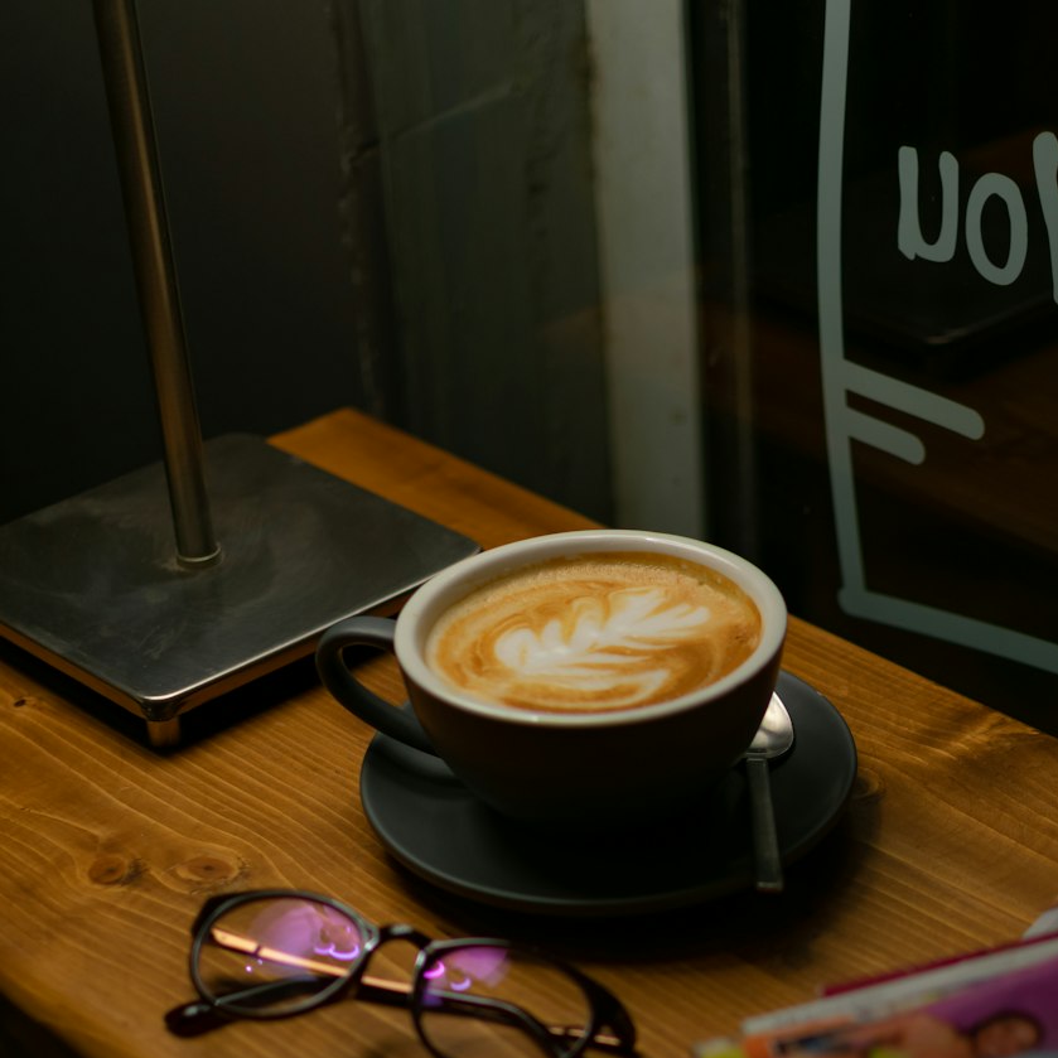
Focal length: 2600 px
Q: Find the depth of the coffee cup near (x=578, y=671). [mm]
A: 770
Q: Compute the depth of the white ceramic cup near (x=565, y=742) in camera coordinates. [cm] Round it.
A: 73
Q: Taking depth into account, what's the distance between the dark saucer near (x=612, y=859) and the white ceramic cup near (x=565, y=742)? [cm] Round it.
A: 6
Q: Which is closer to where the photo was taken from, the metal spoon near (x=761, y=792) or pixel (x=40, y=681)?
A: metal spoon near (x=761, y=792)
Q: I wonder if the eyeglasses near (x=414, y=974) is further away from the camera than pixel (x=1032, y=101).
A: No.
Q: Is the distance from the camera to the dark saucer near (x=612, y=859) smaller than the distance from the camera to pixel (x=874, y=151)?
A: Yes.
